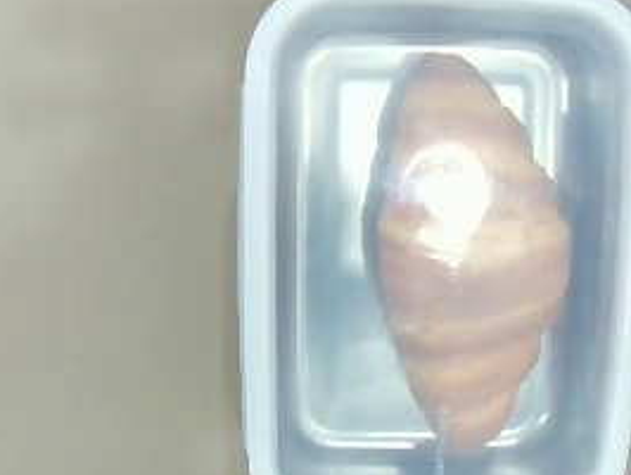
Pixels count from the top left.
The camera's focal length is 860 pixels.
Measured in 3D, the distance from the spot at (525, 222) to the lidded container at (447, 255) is 29 mm.
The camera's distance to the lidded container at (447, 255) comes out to 285 mm.
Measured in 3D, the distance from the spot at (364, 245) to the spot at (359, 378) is 53 mm.
